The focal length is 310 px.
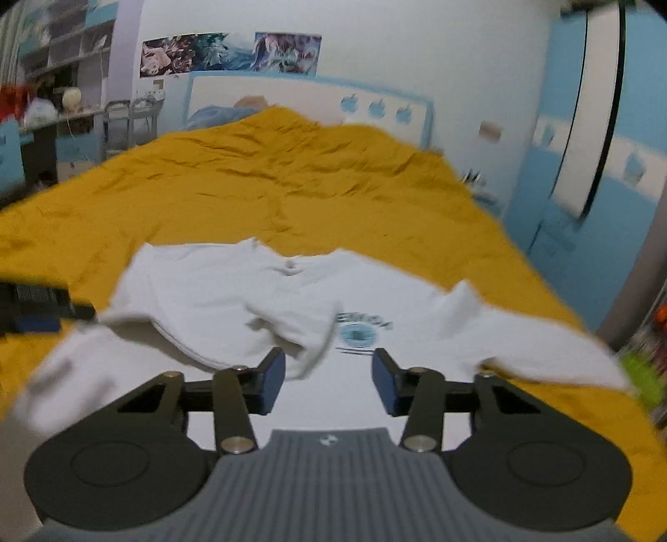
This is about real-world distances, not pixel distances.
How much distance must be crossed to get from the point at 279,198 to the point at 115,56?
177.6cm

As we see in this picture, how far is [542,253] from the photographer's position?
1.603m

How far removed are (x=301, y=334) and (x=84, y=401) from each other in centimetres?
25.5

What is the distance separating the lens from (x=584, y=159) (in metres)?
1.176

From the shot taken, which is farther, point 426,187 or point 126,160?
point 426,187

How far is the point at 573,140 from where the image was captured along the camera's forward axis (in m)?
1.253

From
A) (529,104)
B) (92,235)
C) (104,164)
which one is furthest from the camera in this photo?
(529,104)

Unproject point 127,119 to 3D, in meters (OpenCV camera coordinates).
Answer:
(-1.197, -0.936, 1.362)

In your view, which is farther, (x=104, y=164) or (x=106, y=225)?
(x=104, y=164)

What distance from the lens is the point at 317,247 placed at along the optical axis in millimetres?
594

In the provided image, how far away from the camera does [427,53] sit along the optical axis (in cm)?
148.7

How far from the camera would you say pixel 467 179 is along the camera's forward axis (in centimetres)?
173.8

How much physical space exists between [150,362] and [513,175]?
7.584 ft

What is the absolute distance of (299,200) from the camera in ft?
2.661

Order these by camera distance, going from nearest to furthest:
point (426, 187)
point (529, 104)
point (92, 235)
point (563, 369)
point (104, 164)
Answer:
point (563, 369), point (92, 235), point (104, 164), point (426, 187), point (529, 104)

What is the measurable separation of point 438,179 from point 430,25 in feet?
3.749

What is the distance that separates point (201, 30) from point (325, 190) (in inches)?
63.05

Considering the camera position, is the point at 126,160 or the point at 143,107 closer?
the point at 126,160

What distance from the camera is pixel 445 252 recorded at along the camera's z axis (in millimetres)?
669

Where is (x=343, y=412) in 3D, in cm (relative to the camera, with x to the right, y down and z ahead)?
(1.2, 12.5, 27.3)

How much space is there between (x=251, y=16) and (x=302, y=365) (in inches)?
81.00

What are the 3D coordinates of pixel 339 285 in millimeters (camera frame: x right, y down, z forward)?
(12, 10, 484)

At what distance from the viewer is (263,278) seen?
46.5 centimetres
